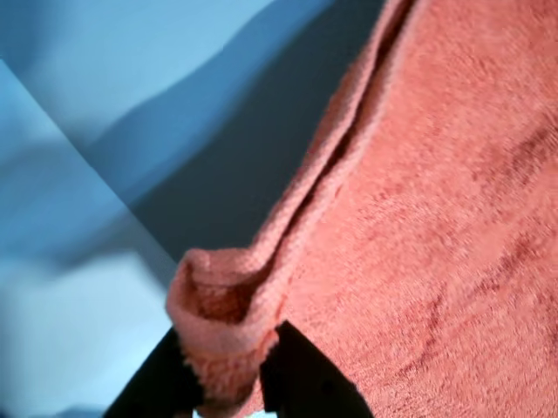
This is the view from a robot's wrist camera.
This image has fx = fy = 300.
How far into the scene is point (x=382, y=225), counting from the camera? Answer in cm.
14.8 cm
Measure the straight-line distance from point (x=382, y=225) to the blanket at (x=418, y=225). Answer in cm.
1.8 cm
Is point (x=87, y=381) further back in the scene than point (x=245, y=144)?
Yes
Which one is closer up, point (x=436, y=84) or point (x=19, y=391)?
Point (x=436, y=84)
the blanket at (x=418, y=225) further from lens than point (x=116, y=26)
Yes
